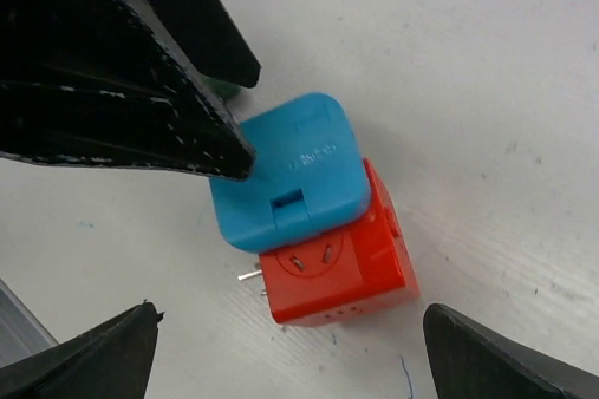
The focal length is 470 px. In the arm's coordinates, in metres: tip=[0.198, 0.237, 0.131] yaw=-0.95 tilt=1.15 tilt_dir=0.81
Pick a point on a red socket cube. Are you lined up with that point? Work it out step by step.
Red socket cube: at (338, 269)
Going straight down, the gripper lands at: (377, 339)
Error right in the picture ≈ 0.003 m
Error up in the picture ≈ 0.023 m
Picture right, in the arm's axes = (cos(yaw), sin(yaw)) = (cos(-0.95), sin(-0.95)) = (0.582, -0.813)
Picture up, in the arm's axes = (-sin(yaw), cos(yaw)) = (0.813, 0.582)
Move = error right * picture right + error up * picture up = 0.003 * (0.582, -0.813) + 0.023 * (0.813, 0.582) = (0.020, 0.011) m
Goal = tip + move = (0.198, 0.237) + (0.020, 0.011) = (0.218, 0.248) m
Distance to move = sqrt(0.020^2 + 0.011^2) = 0.023 m
Lined up (within 0.02 m)? 0.023 >= 0.02, so no
